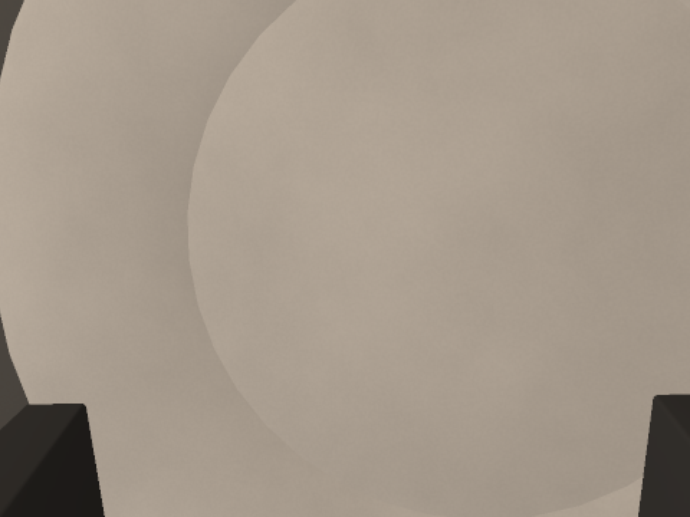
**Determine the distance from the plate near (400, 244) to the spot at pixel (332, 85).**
44 millimetres.

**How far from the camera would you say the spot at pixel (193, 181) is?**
190 millimetres.

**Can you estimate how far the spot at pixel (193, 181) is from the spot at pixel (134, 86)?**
29 millimetres.

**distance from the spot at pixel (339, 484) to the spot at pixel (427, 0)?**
129 millimetres.

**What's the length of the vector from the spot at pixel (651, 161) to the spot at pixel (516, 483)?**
88 millimetres.

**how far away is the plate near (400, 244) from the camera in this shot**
181 millimetres.

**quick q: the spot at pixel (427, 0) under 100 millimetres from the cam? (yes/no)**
No.

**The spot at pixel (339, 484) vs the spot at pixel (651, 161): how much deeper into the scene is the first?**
28 millimetres.

